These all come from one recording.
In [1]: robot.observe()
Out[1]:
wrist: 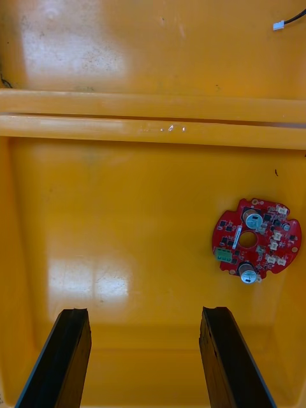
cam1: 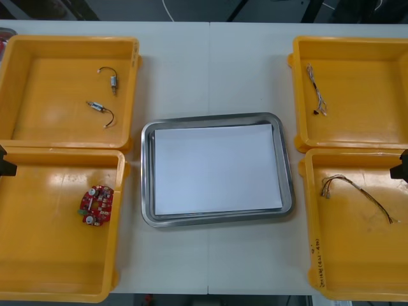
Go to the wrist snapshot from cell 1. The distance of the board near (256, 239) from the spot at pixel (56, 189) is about 0.22 m.
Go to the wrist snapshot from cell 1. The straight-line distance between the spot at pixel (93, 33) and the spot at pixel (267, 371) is 0.42 m.
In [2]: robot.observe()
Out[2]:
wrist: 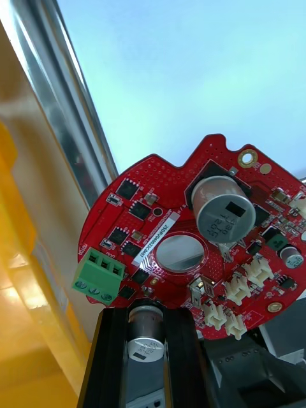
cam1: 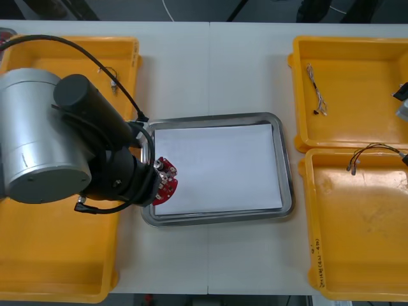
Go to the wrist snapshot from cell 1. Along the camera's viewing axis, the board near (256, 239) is 0.27 m out.
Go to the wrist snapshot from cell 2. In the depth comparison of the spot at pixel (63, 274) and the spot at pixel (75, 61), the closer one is the spot at pixel (75, 61).
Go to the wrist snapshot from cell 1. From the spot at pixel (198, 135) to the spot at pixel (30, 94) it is 0.12 m.
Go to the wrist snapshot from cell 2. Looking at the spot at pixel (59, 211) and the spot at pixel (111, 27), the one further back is the spot at pixel (59, 211).
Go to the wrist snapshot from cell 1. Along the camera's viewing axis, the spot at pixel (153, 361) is 0.31 m out.
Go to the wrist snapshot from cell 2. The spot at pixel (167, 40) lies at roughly 0.17 m from the camera.
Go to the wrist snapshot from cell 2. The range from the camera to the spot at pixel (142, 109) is 0.18 m.
